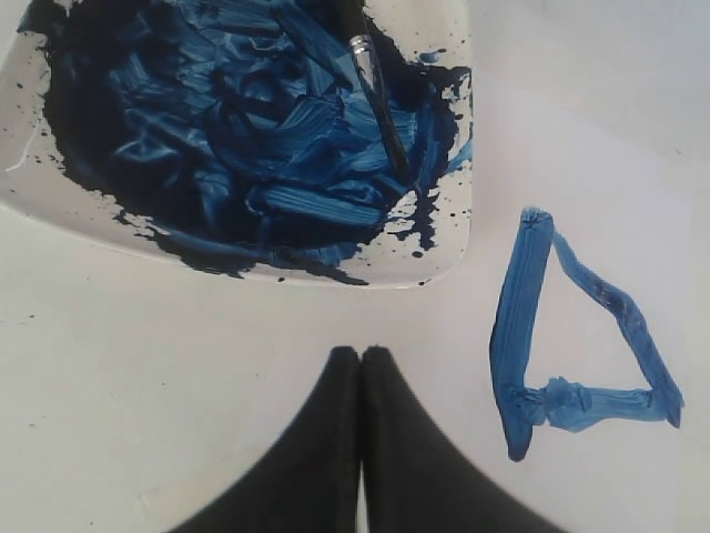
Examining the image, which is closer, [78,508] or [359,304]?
[78,508]

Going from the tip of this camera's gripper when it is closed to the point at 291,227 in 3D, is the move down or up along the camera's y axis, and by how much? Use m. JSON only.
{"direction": "up", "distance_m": 0.039}

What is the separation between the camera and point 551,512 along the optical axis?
0.837 ft

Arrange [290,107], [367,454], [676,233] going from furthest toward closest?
[676,233] > [290,107] > [367,454]

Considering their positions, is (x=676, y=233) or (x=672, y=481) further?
(x=676, y=233)

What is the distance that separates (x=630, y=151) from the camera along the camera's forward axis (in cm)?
37.7

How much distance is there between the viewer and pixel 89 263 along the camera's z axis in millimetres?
252

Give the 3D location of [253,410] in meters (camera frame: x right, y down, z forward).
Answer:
(-0.045, 0.074, 0.241)

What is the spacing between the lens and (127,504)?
21.5 cm

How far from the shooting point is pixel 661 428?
288 mm

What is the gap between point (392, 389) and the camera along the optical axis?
9.6 cm

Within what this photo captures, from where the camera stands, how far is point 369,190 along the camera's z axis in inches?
11.85

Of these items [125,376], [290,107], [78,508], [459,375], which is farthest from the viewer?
[290,107]

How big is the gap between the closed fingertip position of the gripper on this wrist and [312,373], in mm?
140

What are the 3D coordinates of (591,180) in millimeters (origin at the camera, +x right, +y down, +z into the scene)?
(153, -40, 356)

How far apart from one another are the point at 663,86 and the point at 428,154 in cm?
22.7

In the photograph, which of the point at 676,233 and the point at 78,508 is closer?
the point at 78,508

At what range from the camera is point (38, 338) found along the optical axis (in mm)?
233

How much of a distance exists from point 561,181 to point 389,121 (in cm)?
11.8

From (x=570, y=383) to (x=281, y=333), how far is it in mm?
153

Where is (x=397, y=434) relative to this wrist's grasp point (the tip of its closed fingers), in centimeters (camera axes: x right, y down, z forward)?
(0.5, -0.3, -3.8)

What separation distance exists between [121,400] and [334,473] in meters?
0.188

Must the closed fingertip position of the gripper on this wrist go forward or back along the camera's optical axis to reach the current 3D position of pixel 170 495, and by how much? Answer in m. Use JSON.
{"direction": "forward", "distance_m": 0.100}

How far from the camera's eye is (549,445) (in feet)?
0.883

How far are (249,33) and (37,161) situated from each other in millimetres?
143

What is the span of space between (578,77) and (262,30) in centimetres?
22.8

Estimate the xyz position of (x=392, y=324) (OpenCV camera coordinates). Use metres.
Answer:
(0.019, 0.042, 0.276)
